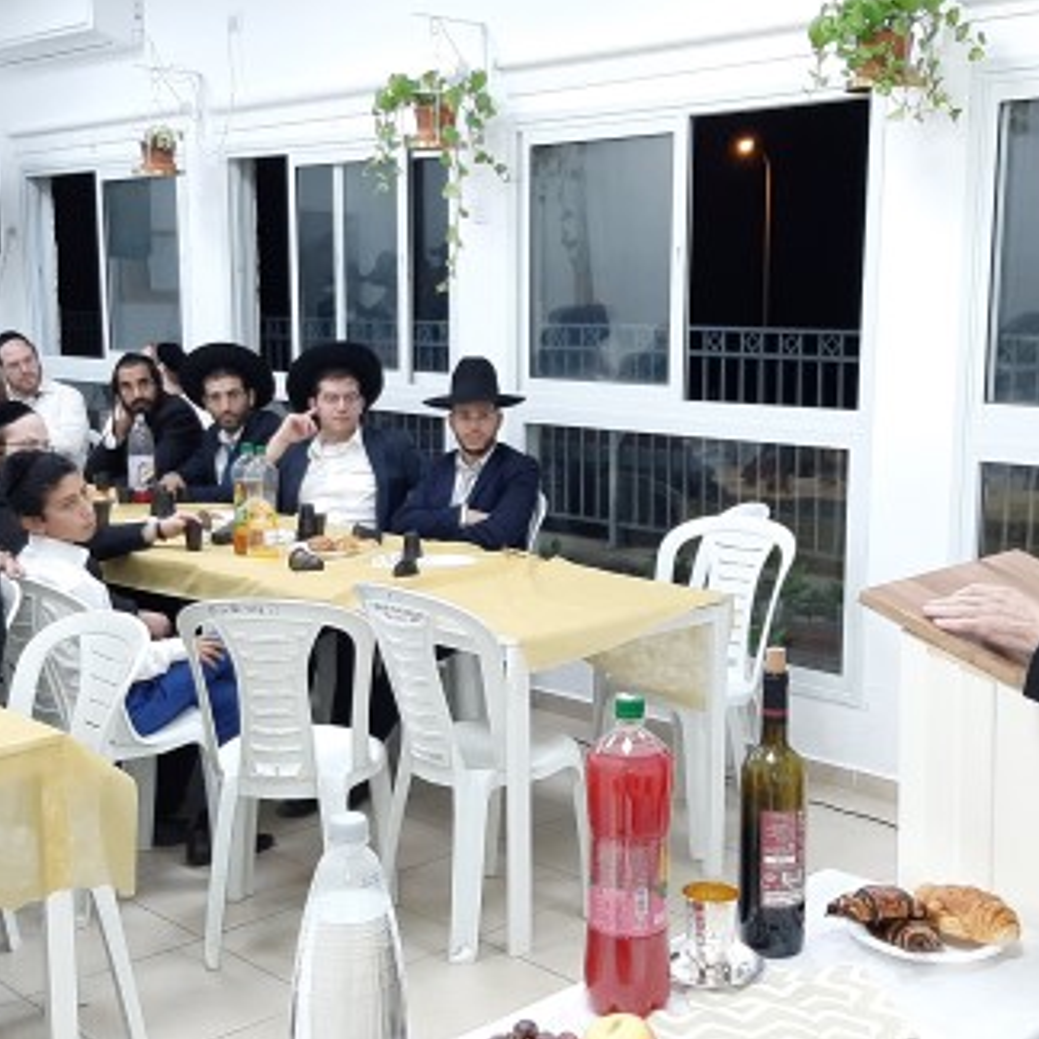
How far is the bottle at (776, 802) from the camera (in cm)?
172.2
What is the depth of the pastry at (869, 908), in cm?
178.9
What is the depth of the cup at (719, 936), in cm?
173.8
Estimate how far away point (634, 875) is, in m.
1.545
